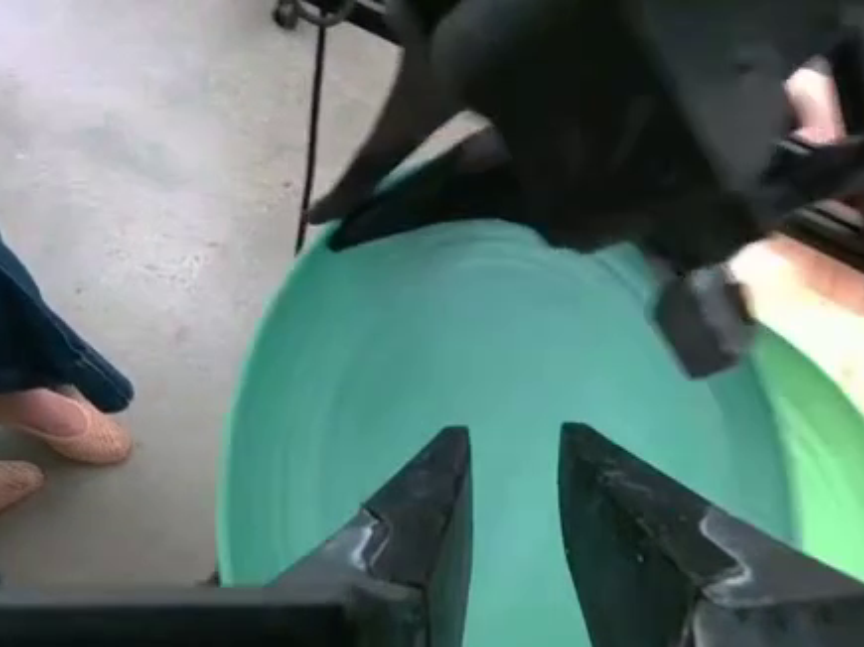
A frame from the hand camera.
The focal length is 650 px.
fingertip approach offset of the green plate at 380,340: 0.102 meters
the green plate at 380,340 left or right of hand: Left
